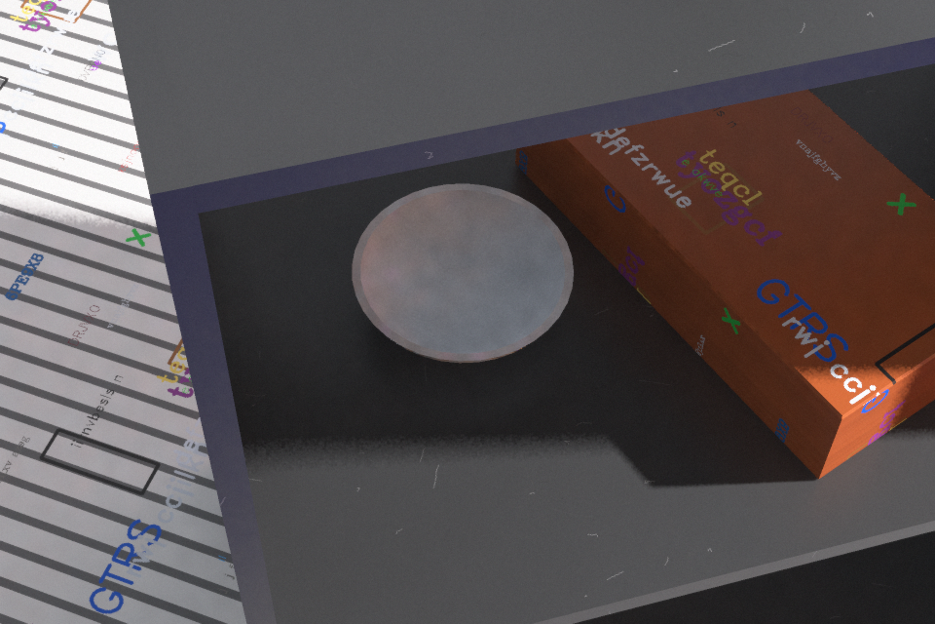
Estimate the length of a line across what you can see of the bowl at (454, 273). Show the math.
Physical span ≈ 7.6 cm
Endpoints: (353, 273), (573, 273)
Span in pixels = 573 - 353 = 220 px
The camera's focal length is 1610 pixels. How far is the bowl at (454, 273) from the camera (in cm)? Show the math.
Distance from the camera = focal length × physical span / span in pixels = 1610 × 7.6 / 220 = 55.6 cm
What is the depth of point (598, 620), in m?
0.760
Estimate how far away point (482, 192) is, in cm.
57.8
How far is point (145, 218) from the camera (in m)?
0.907
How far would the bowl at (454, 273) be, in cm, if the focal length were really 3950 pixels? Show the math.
Distance from the camera = focal length × physical span / span in pixels = 3950 × 7.6 / 220 = 136.5 cm
